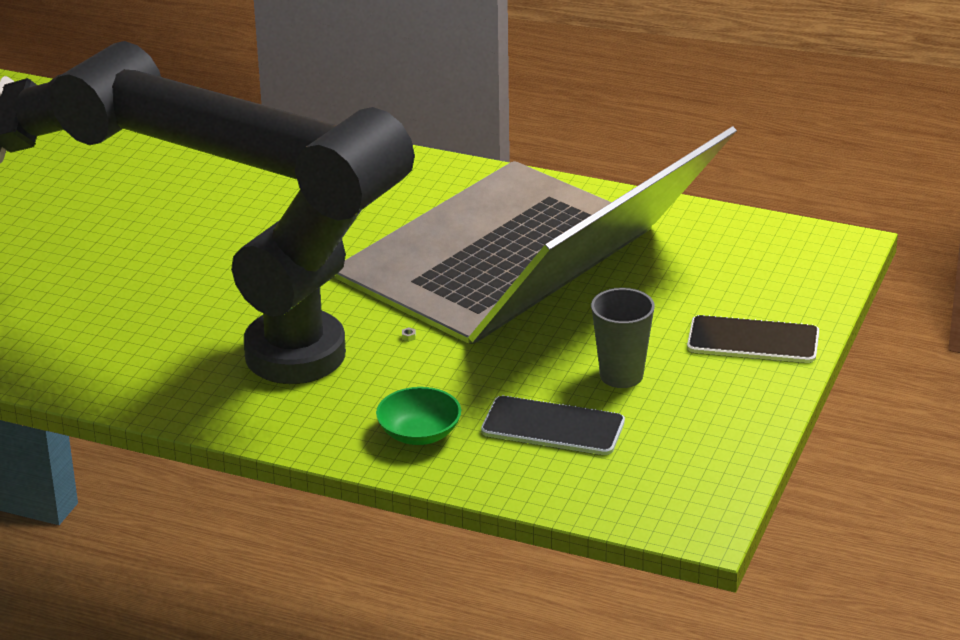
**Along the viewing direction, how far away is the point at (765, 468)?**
Approximately 2.71 meters.

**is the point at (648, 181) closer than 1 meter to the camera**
No.

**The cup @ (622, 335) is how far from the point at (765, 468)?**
Approximately 0.23 meters.

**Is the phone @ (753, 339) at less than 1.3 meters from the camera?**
No.

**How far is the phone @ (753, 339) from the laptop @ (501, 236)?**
Approximately 0.38 meters.

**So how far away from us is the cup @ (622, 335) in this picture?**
Approximately 2.79 meters.

